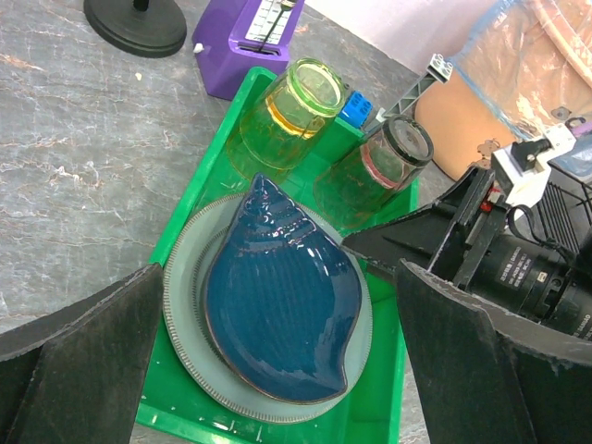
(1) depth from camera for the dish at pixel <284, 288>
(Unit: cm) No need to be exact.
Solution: 37
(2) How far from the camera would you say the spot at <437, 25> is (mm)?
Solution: 698
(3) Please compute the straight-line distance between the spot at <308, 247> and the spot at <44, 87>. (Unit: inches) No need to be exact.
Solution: 12
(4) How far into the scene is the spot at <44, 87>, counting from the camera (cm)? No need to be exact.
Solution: 37
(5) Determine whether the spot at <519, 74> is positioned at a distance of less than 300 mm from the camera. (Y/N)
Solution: N.
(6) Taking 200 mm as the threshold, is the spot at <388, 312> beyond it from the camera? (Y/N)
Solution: Y.
